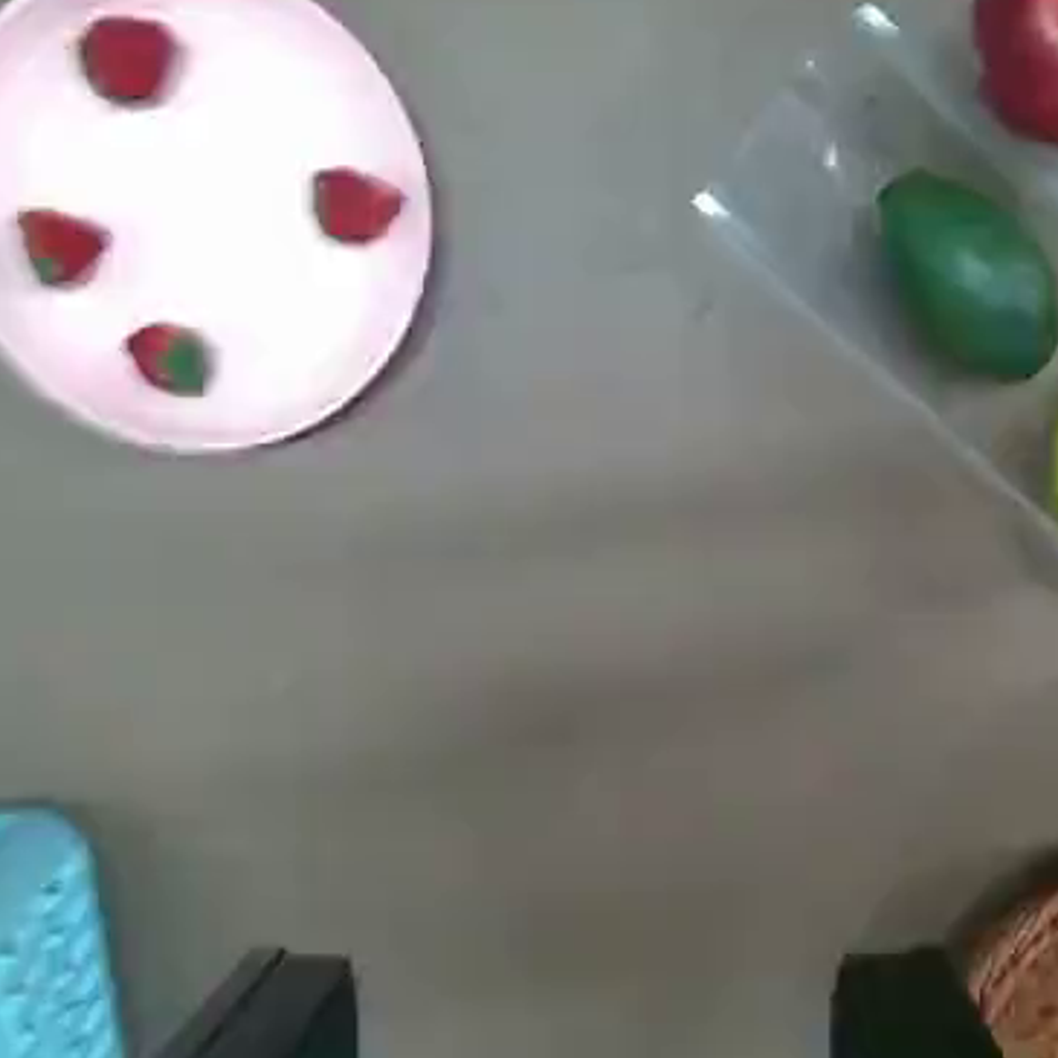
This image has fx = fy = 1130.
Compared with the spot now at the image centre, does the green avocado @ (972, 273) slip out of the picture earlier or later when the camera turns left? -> earlier
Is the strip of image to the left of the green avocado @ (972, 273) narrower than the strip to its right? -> no
